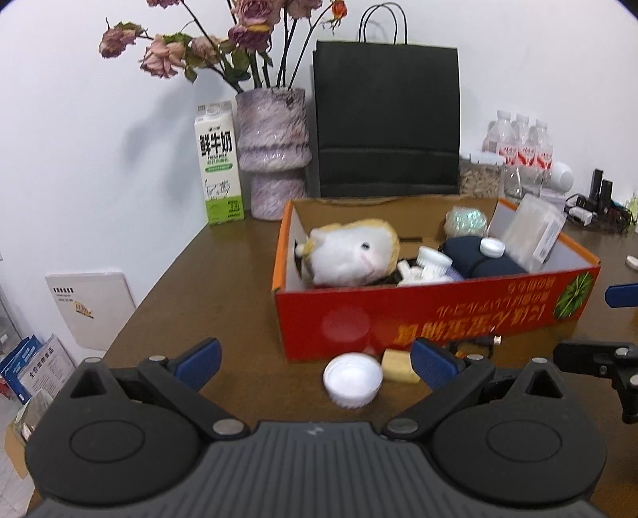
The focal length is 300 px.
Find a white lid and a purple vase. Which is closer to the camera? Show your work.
White lid: at (493, 249), depth ≈ 29.0 cm
Purple vase: at (273, 144), depth ≈ 46.0 cm
Comparison: 29.0 < 46.0
Answer: white lid
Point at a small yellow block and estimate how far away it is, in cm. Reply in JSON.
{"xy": [395, 364], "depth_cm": 21.0}
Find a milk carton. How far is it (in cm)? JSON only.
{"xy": [213, 121], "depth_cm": 46.9}
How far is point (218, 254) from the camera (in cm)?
43.2
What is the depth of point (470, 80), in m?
0.493
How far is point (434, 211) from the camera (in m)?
0.407
